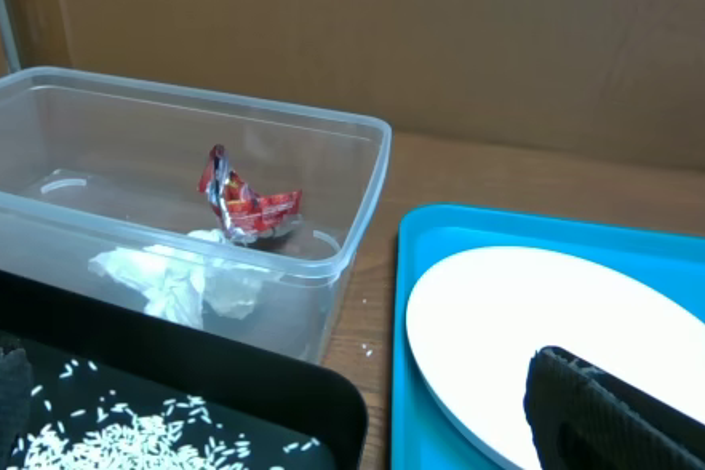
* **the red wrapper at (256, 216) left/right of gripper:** Left
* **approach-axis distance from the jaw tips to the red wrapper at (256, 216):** 0.227 meters
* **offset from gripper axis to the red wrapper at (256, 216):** Left by 0.016 meters, down by 0.098 meters
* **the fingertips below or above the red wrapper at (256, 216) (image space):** Below
